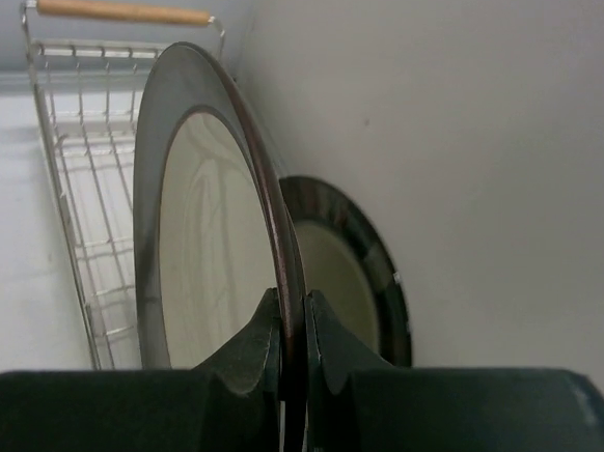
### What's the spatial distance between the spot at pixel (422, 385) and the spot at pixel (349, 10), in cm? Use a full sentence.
Taking depth into account, the spot at pixel (422, 385) and the spot at pixel (349, 10) are 50.5 cm apart.

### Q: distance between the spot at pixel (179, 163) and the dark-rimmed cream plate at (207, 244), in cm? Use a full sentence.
The distance of the spot at pixel (179, 163) from the dark-rimmed cream plate at (207, 244) is about 4.9 cm.

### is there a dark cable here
No.

